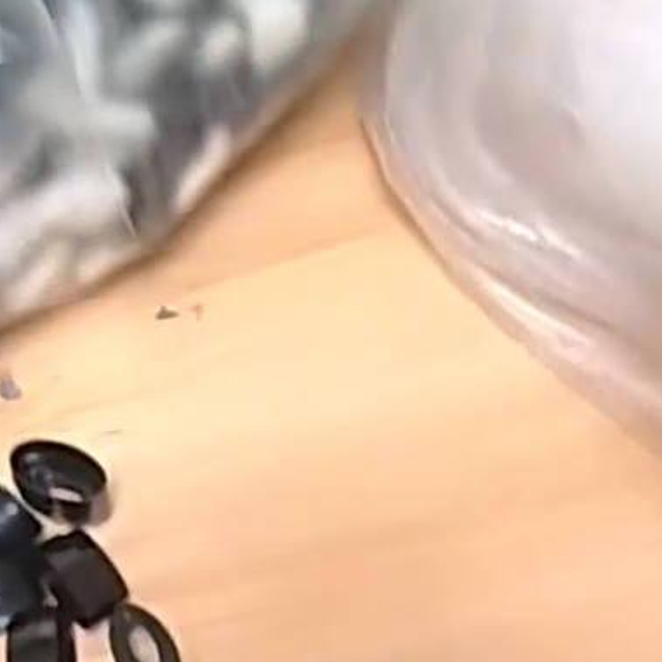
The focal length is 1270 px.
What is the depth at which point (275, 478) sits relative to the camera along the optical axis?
1.453 feet

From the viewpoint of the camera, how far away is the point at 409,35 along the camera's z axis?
476mm

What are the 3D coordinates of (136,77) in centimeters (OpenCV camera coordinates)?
(-6.6, -8.5, 42.8)

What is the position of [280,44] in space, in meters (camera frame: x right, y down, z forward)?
(-0.018, -0.101, 0.453)

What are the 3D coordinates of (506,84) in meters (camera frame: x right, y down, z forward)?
(0.064, -0.091, 0.485)

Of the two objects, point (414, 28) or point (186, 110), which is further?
point (414, 28)

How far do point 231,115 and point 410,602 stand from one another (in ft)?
0.583

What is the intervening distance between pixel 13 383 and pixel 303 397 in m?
0.107

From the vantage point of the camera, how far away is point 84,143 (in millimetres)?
416

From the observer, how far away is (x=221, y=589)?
42.0 centimetres

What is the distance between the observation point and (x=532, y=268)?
1.488ft

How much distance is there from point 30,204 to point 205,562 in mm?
134

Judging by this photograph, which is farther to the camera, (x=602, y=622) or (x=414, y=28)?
(x=414, y=28)

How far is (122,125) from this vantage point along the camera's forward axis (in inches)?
16.66

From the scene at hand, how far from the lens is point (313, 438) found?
45.1 centimetres

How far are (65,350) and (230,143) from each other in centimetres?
9.7

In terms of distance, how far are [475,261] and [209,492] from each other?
127mm

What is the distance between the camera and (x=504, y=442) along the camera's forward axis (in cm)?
44.9

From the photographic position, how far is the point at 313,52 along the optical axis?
1.584ft

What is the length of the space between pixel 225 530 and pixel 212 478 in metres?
0.020
